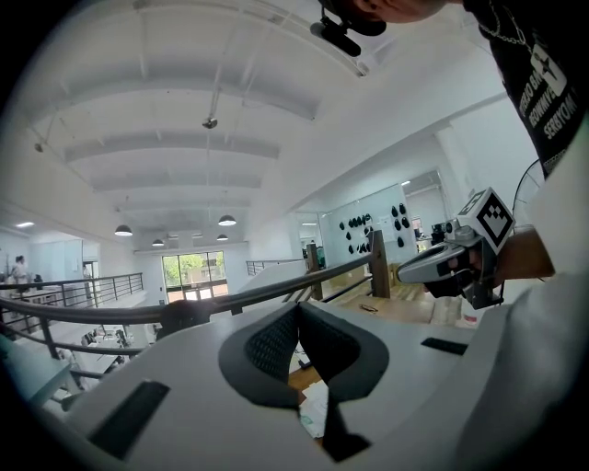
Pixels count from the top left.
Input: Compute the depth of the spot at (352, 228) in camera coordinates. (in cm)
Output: 389.2
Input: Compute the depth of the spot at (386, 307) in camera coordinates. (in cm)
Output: 73.6
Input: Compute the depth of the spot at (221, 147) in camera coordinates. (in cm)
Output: 257.7
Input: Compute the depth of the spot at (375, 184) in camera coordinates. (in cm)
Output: 275.1
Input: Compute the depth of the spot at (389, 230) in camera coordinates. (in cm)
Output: 298.5
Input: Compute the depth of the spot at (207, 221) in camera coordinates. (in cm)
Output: 524.5
